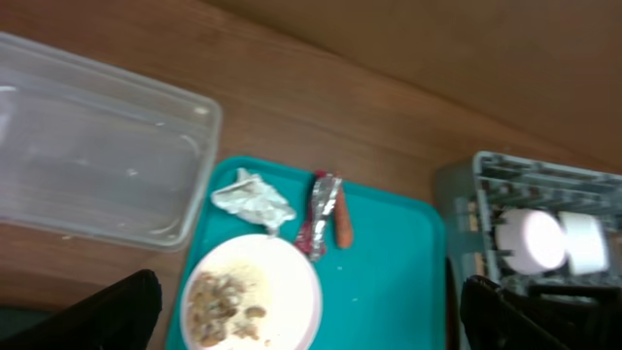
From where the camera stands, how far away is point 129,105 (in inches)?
17.55

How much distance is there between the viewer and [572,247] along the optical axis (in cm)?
54.3

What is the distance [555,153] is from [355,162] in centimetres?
55.5

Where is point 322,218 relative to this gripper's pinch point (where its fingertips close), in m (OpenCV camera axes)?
(0.016, 0.028, 0.364)

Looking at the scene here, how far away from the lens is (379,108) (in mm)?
617

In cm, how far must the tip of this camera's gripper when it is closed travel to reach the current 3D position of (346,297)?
42.3

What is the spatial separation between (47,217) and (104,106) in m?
0.163

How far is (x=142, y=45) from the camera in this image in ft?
1.623

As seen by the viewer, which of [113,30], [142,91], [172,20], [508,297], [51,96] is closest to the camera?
[508,297]

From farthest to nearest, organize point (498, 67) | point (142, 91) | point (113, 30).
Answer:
point (498, 67) > point (113, 30) > point (142, 91)

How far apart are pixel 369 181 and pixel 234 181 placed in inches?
9.30

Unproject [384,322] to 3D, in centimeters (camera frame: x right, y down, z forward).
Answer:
(11.4, 23.0, 49.5)

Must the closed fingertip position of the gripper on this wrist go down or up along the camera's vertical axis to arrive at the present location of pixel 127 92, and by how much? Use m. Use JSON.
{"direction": "up", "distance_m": 0.141}

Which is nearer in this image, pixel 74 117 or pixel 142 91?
pixel 142 91

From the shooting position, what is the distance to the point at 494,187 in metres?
0.616

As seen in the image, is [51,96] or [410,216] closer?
[51,96]

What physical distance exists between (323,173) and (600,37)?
1.582 feet

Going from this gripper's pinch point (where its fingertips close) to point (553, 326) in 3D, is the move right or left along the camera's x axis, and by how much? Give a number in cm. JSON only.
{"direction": "right", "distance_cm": 5.0}

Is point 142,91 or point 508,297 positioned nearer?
point 508,297

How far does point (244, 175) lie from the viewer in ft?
1.496

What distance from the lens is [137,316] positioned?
0.083m

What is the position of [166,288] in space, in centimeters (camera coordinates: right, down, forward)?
(-19.0, 14.7, 41.1)

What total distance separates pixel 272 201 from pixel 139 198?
18.2 centimetres

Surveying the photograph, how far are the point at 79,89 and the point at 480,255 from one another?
0.634 m

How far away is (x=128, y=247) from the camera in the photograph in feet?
1.345

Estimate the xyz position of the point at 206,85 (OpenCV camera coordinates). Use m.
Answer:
(-0.171, -0.147, 0.512)

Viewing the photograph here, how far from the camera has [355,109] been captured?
0.597m
